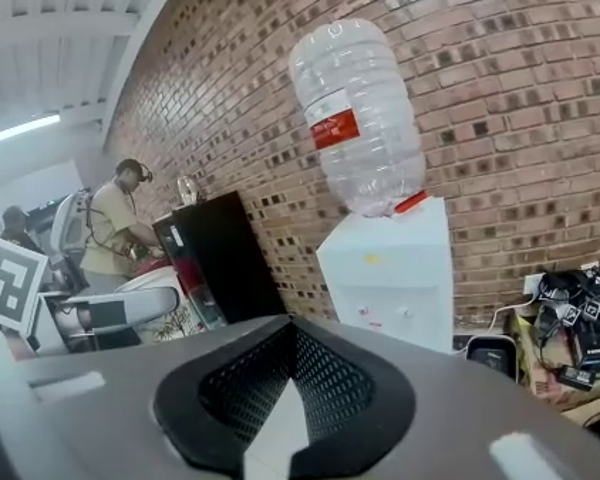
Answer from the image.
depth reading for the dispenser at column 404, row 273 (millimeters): 420
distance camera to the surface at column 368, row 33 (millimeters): 304
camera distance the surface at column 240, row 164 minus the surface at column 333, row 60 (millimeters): 759
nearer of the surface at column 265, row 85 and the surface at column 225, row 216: surface at column 265, row 85
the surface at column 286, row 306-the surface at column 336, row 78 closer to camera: surface at column 336, row 78
